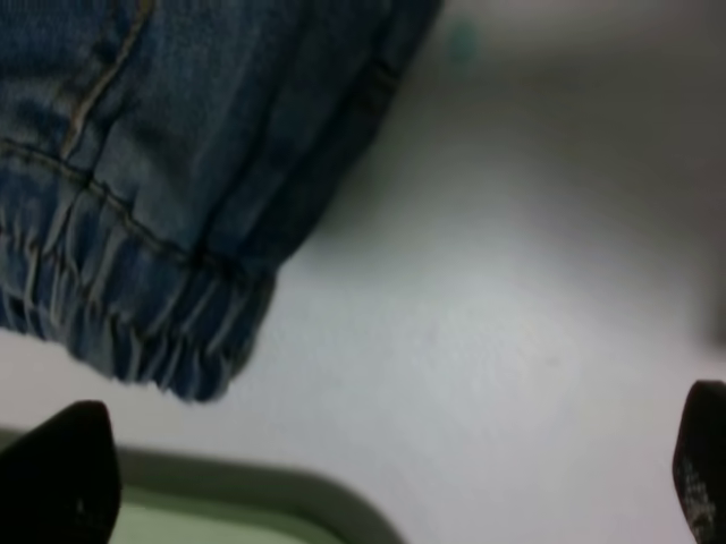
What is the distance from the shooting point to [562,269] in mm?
167

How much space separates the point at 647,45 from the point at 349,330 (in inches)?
4.12

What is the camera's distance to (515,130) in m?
0.162

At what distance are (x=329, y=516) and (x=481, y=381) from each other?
74mm

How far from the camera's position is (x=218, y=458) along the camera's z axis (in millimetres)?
237

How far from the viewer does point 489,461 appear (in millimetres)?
192

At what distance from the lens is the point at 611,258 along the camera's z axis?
0.532 ft

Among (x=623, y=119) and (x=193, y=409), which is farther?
(x=193, y=409)

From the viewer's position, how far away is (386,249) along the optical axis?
18.6 centimetres

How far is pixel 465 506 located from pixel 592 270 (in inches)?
3.15

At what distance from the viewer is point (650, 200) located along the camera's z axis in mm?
155

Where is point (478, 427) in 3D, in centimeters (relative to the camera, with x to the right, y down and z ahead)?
(3.2, 4.4, 19.0)

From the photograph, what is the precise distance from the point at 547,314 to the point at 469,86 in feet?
0.193

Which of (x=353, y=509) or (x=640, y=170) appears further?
(x=353, y=509)

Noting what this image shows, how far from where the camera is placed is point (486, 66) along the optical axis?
16.1 cm

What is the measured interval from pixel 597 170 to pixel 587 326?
0.126ft

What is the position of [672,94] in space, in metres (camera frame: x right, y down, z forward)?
(0.065, -0.036, 0.147)

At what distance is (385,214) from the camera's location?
0.183 metres

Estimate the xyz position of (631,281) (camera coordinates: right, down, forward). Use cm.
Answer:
(6.3, 0.3, 16.2)

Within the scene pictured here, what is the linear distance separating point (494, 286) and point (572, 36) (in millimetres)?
61
